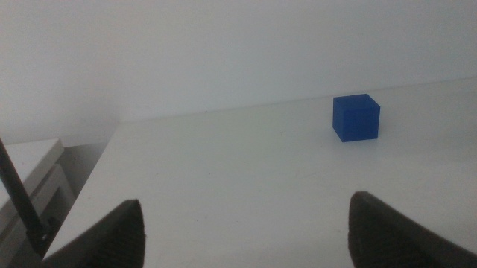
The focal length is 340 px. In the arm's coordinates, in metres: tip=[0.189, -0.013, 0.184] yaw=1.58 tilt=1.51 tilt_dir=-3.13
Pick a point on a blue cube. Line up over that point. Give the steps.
Blue cube: pixel (355, 117)
Where the gripper would land: below the image
Offset right in the image ≈ 0.150 m
Offset up in the image ≈ 0.342 m
Image right, in the arm's axes = (cos(yaw), sin(yaw)) = (cos(1.58), sin(1.58)) = (-0.009, 1.000)
Image up, in the arm's axes = (-sin(yaw), cos(yaw)) = (-1.000, -0.009)
Move = offset right × image right + offset up × image up = 0.150 × (-0.009, 1.000) + 0.342 × (-1.000, -0.009) = (-0.343, 0.147) m
Goal = tip + move = (0.189, -0.013) + (-0.343, 0.147) = (-0.154, 0.134) m
Length of the move = √((-0.343)² + 0.147²) = 0.373 m
Already lined up (within 0.02 m)? 0.373 ≥ 0.02, so no
